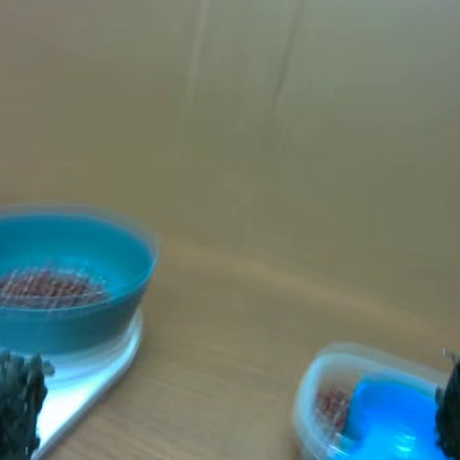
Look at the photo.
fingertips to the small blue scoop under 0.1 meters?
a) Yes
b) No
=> b
